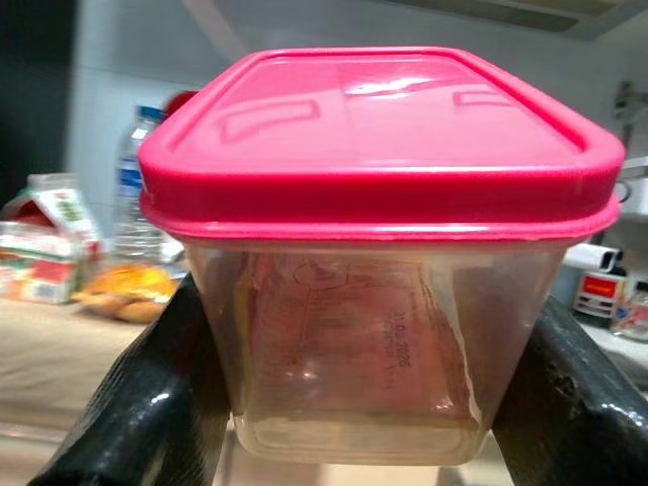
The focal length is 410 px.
[request] Find the distance between pixel x=406, y=418 and the camera. (in cm) Tell me briefly.
[reply] I'd estimate 7.8 centimeters.
[request] Pixel x=476, y=105 is how far from the camera? (in cm) Tell me briefly.
[reply] Around 6.8 centimeters.
[request] closer one? pixel x=66, y=307 / pixel x=502, y=387
Tell me briefly.
[reply] pixel x=502, y=387
[request] Which one is farther, camera-wise: pixel x=575, y=327 or pixel x=10, y=133? Tell me briefly.
[reply] I think pixel x=10, y=133.
[request] If you measured straight from pixel x=480, y=118 to pixel x=66, y=307 with a ruler, what would you get? (in cm) Tell me briefly.
[reply] 38.1 centimeters or so.
[request] What is the distance between the camera and pixel x=480, y=118? (in cm) Tell me briefly.
[reply] I'd estimate 6.3 centimeters.
